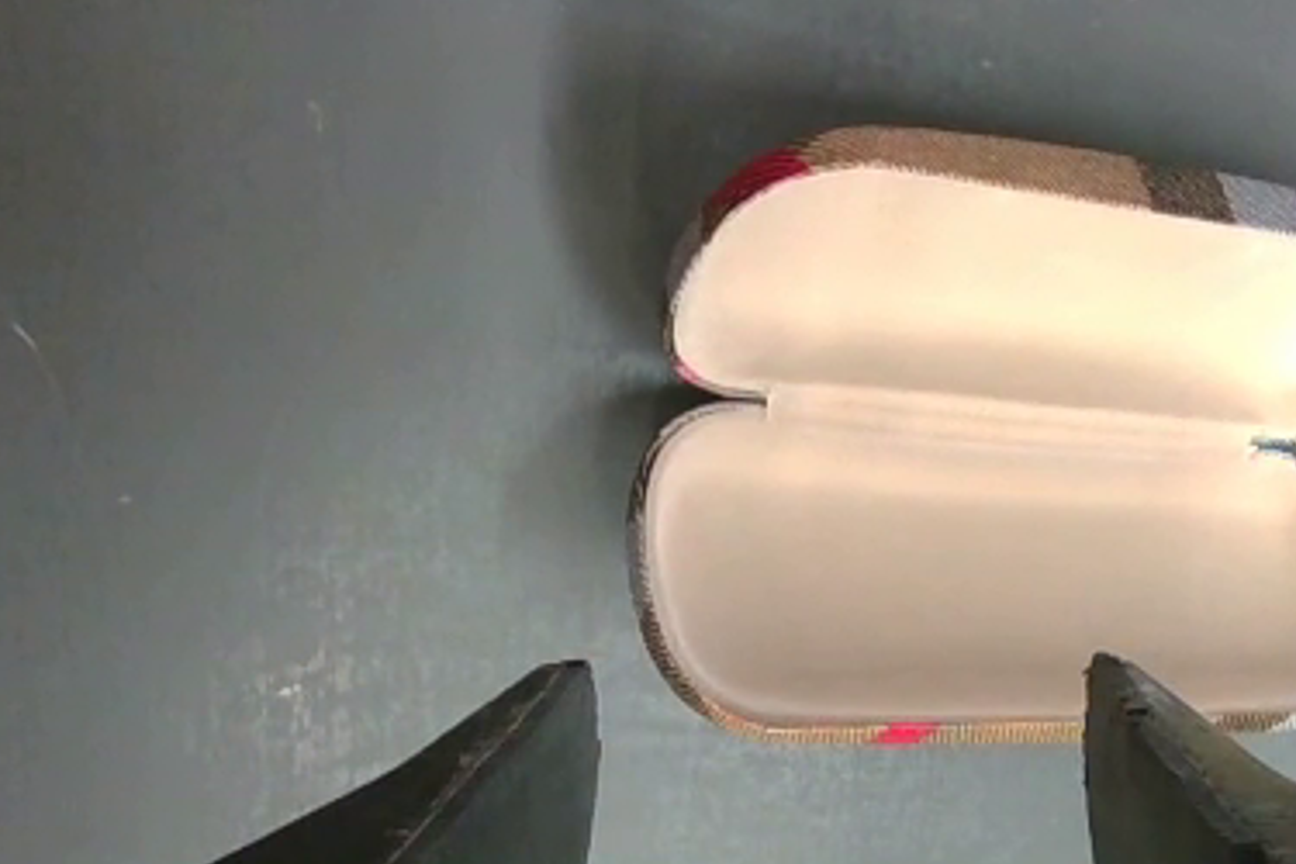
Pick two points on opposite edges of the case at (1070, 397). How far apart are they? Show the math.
Actual size ≈ 9.8 cm
Opposite edges: (1021, 743), (1105, 157)
Size in pixels = √((1105 − 1021)² + (743 − 157)²) = 592 px
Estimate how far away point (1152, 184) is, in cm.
21.1
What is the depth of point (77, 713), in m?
0.218
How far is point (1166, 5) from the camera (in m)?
0.254
